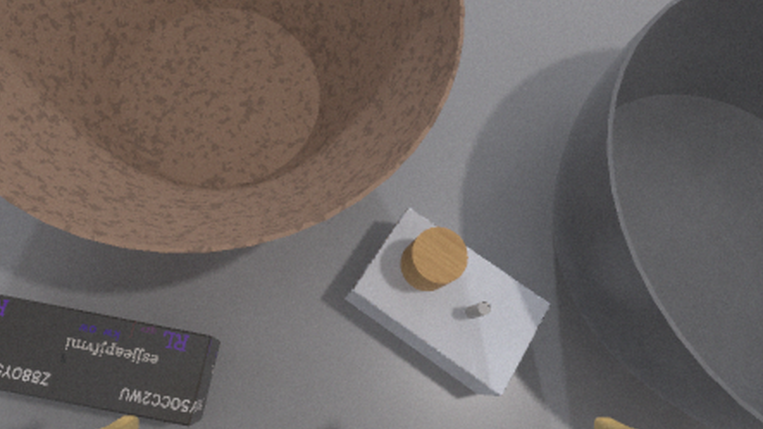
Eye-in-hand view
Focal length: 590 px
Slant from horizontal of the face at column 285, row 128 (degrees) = 0
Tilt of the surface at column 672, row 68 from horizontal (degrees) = 71
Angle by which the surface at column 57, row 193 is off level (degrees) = 64
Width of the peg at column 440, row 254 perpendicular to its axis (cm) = 2.3
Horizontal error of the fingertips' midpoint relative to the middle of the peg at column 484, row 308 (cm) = 6.9
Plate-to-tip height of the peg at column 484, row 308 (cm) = 1.7
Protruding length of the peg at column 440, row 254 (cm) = 2.4
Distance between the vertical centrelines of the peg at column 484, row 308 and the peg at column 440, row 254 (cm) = 2.7
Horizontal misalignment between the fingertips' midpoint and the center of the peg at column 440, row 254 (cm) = 6.9
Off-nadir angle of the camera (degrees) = 18
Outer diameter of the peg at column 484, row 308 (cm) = 0.5
